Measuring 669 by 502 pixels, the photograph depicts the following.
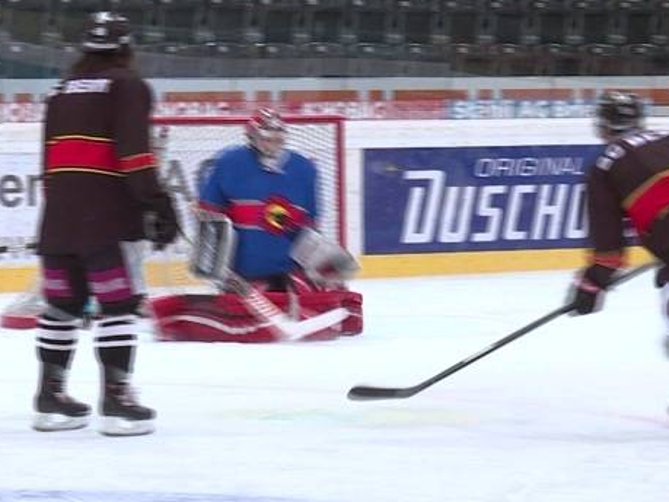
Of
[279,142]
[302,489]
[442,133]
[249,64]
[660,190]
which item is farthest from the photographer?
[249,64]

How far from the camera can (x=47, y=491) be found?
7321 mm

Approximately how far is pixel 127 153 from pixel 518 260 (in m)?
12.3

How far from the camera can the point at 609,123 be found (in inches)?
357

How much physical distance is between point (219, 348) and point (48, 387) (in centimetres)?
427

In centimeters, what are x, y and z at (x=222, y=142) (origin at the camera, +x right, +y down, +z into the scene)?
(-62, -60, 1713)

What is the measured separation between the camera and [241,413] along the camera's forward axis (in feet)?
32.0

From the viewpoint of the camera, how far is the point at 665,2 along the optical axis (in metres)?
32.0

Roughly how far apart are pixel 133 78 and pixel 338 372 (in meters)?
3.36

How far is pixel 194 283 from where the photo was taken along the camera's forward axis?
50.4 feet

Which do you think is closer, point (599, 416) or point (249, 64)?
point (599, 416)

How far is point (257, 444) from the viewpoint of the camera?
28.3ft

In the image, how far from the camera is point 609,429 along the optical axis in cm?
915

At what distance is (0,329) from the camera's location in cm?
1462

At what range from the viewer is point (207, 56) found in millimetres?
26377

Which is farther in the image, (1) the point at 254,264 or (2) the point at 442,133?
(2) the point at 442,133

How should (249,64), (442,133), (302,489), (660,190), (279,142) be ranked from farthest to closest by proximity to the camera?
1. (249,64)
2. (442,133)
3. (279,142)
4. (660,190)
5. (302,489)

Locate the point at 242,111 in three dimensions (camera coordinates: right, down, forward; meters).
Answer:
(-0.58, -0.87, 19.56)

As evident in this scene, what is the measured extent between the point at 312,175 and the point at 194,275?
702mm

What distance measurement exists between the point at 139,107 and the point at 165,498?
5.15 feet

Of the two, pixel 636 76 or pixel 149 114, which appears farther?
pixel 636 76

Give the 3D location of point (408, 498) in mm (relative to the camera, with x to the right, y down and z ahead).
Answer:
(172, 573, 7226)

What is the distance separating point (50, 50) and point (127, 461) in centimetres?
1686
